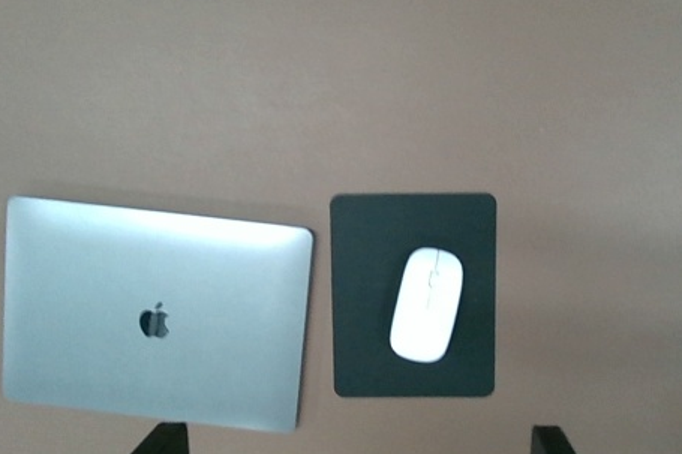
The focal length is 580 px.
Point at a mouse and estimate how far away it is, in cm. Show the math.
Position in the image: (429, 304)
Edge pixels: (414, 361), (439, 249)
Size in pixels = sqrt((439 - 414)^2 + (361 - 249)^2) = 115 px
Actual size: about 11.2 cm
Depth = focal length * actual size / size in pixels = 580 * 11.2 / 115 = 56.5 cm
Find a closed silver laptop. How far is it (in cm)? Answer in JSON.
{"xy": [153, 310], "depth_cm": 57.9}
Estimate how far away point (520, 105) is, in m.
0.563
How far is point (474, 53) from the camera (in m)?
0.558
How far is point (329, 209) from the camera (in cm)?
57.5
